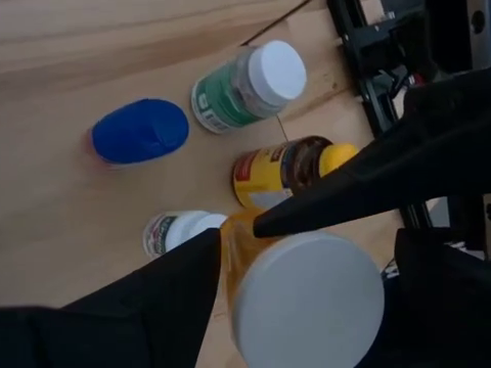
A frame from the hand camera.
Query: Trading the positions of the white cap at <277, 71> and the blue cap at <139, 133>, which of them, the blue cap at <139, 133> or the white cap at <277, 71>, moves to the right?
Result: the blue cap
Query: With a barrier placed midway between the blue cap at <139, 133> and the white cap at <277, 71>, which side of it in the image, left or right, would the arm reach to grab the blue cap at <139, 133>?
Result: left
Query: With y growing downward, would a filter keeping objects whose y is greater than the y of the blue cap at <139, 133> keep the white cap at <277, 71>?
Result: no
